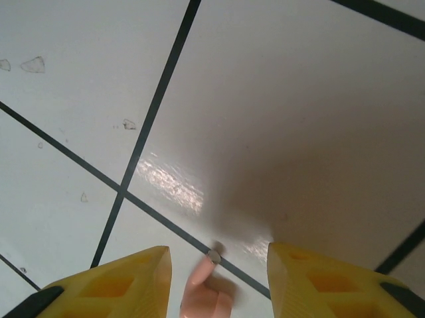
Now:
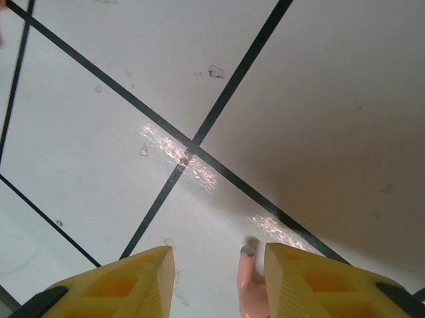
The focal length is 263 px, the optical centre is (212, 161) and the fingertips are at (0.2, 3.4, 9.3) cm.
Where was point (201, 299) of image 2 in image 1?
out of view
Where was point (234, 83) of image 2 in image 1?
[145, 132]
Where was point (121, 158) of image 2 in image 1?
[67, 205]
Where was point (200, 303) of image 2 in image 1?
out of view
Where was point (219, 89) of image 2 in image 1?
[134, 138]
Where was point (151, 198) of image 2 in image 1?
[98, 236]
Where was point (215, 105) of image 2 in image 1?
[133, 153]
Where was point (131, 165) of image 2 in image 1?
[75, 211]
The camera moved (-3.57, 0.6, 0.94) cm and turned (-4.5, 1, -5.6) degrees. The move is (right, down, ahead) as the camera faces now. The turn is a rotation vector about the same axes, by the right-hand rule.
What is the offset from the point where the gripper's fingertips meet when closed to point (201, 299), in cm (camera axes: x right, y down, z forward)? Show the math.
In image 1: out of view, so can't triangulate
Depth by eye ≈ 13.2 cm
Right of the camera = (x - centre x) * depth / focal length = (201 - 212) * 13.2 / 263 = -0.6 cm
Down from the camera = (y - centre y) * depth / focal length = (299 - 161) * 13.2 / 263 = 6.9 cm
From the fingertips = (right, down, depth) - fingertips = (-0.6, 6.9, 13.2) - (0.2, 3.4, 9.3) = (-0.8, 3.5, 3.9) cm
Would the fingertips close on that exact spot? no
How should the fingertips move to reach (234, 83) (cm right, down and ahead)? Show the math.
In image 1: (145, 132)
Lens distortion: small
Without the rotation = (145, 132) rotated by (4.5, -1, 5.6) degrees = (143, 104)
Disparity in x = 143 - 234 = -91 px
Pixels from centre = 143 - 212 = -69 px
Depth = (focal length * move right - pixels from centre * move ahead) / disparity = (263 * (-3.57) - (-69) * 0.94) / (-91) = (-938.91 - (-64.86)) / (-91) = -874.05 / (-91) = 9.6 cm
Right of the camera = (x - centre x) * depth / focal length = (234 - 212) * 9.6 / 263 = 0.8 cm
Down from the camera = (y - centre y) * depth / focal length = (83 - 161) * 9.6 / 263 = -2.8 cm
From the fingertips = (right, down, depth) - fingertips = (0.8, -2.8, 9.6) - (0.2, 3.4, 9.3) = (0.6, -6.2, 0.3) cm
Would the fingertips close on that exact spot? no
